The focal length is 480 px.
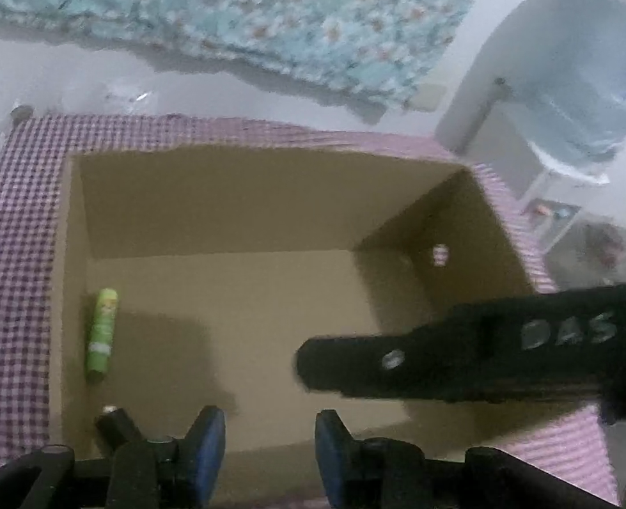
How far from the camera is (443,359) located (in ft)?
0.330

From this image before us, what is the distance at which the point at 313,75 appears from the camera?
0.947 m

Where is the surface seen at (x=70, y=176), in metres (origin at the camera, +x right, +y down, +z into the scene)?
(-0.142, -0.050, 0.257)

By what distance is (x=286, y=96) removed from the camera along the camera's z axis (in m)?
1.013

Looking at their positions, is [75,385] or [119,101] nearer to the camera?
[75,385]

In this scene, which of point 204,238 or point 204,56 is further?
point 204,56

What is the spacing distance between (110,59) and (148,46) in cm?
8.1

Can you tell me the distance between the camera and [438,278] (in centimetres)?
41.8

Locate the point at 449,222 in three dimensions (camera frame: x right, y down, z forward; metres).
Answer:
(0.117, -0.029, 0.401)

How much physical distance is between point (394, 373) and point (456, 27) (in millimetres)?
977

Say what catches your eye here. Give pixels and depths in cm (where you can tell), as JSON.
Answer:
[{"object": "large water bottle", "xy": [595, 57]}, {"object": "open cardboard box", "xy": [270, 207], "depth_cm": 36.5}, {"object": "purple checked cloth", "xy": [1, 281], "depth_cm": 31.5}, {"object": "small dark cylinder", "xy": [116, 422]}, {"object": "green tube", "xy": [100, 332], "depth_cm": 30.1}]

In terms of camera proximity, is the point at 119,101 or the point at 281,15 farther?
the point at 119,101

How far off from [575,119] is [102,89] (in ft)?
3.272

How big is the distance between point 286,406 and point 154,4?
75.8 cm

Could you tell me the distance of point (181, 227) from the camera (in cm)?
35.3

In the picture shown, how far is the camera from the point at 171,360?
0.318m

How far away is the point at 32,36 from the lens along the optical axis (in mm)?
745

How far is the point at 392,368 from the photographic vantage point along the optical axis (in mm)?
114
